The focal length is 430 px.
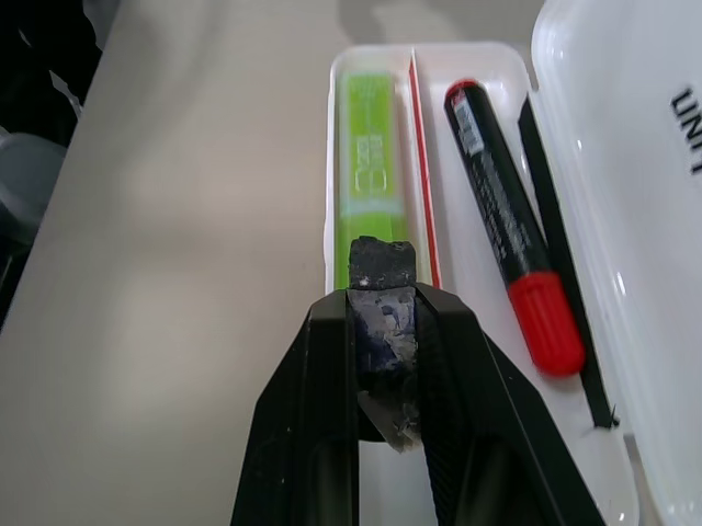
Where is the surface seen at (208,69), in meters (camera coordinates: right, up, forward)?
(-0.071, 0.100, 0.223)

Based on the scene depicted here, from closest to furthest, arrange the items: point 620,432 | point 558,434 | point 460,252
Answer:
point 558,434, point 620,432, point 460,252

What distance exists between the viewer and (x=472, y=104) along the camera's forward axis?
18.0 cm

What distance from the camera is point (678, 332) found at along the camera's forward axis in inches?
4.76

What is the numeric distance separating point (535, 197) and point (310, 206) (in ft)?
0.31

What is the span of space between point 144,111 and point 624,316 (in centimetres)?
22.4

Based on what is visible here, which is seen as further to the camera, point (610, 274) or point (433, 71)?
point (433, 71)

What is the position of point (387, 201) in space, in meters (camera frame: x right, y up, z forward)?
(0.016, 0.024, 0.168)

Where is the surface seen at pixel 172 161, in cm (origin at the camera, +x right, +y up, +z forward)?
(-8.0, 4.7, 19.9)

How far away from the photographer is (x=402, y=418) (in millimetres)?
85

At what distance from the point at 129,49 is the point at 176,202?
10.5 cm

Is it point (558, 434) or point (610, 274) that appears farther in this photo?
point (610, 274)

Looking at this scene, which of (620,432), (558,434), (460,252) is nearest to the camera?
(558,434)

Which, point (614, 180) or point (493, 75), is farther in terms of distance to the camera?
point (493, 75)

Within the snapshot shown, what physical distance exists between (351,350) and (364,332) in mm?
16

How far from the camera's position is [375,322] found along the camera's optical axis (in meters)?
0.09

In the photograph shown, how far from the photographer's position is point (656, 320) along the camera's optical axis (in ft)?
0.42

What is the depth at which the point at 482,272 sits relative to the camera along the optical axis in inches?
6.57

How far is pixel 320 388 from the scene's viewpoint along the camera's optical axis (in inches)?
2.58

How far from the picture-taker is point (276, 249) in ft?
0.60

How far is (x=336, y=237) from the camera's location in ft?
0.56

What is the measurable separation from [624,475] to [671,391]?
0.096 feet

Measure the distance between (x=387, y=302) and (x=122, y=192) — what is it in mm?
156
